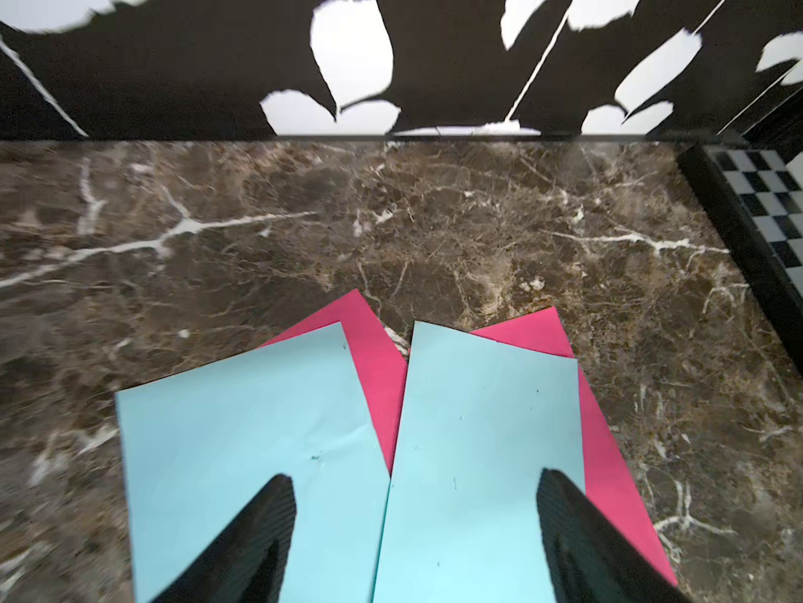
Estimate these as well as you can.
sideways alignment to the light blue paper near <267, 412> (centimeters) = 10.0 to the left
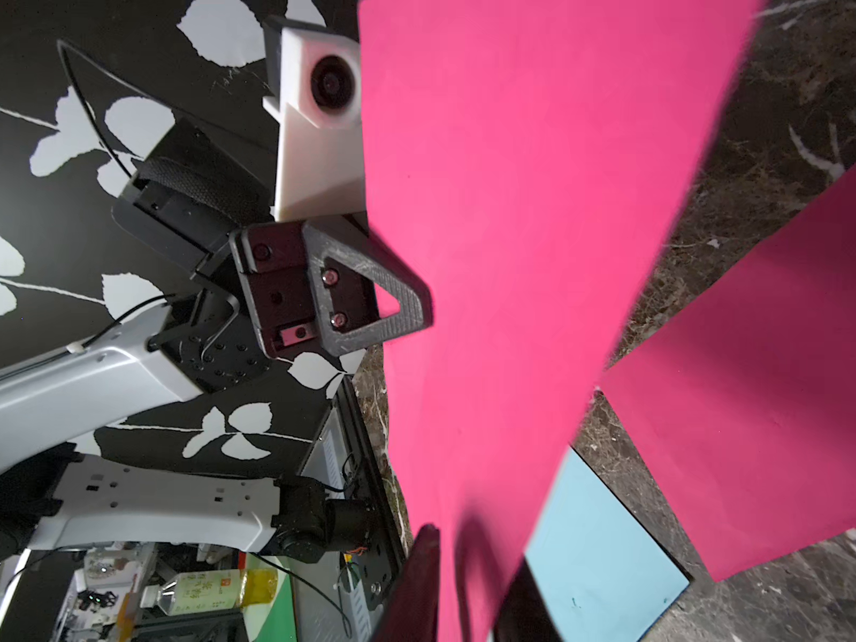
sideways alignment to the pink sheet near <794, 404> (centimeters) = 19.9 to the right
